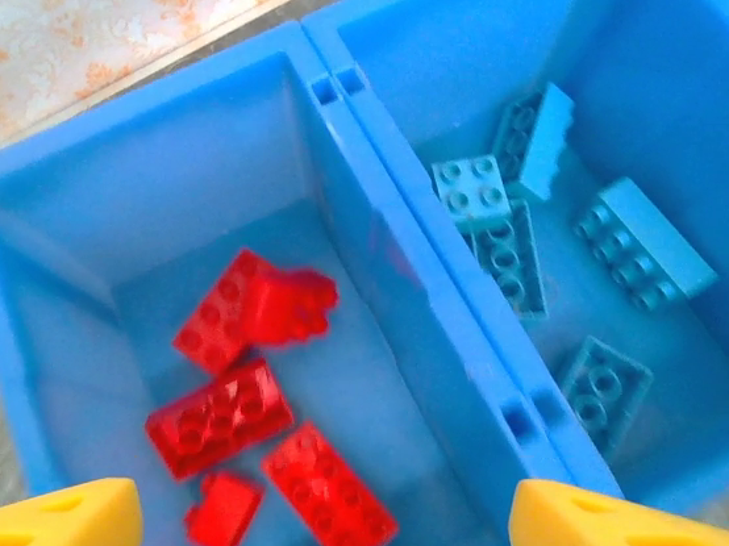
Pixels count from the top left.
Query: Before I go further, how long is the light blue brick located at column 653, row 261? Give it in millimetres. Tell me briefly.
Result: At its longest, the light blue brick located at column 653, row 261 measures roughly 62 mm.
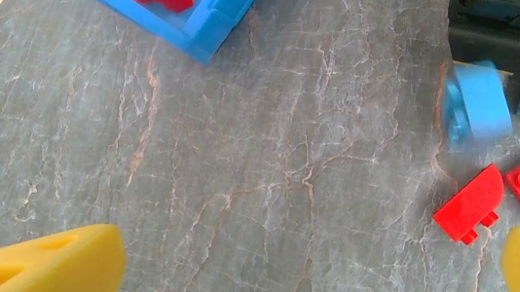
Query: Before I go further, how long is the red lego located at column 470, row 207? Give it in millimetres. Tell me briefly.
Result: At its longest, the red lego located at column 470, row 207 measures roughly 44 mm.
